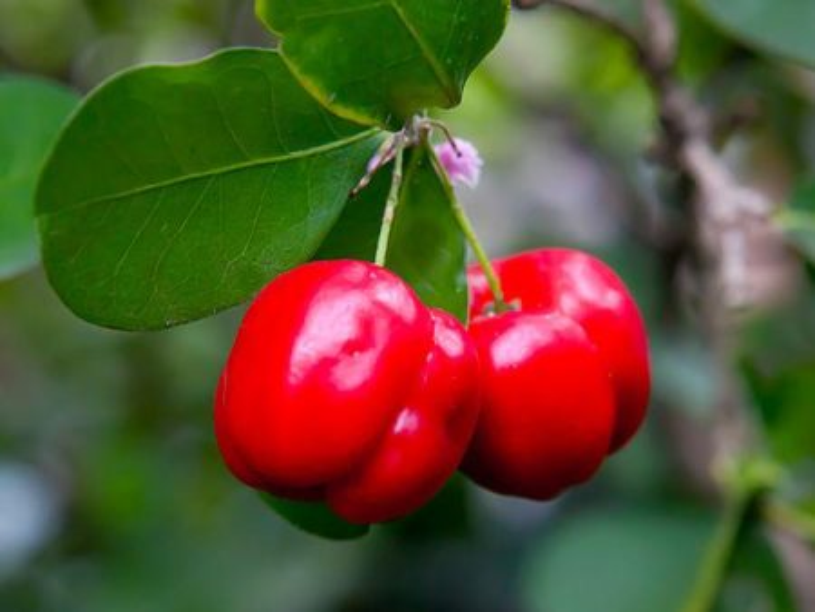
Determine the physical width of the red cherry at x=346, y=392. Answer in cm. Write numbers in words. two centimetres
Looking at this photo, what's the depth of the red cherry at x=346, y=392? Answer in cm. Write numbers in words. eighteen centimetres
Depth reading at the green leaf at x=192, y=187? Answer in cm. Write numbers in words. nineteen centimetres
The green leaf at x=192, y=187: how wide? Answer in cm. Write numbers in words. two centimetres
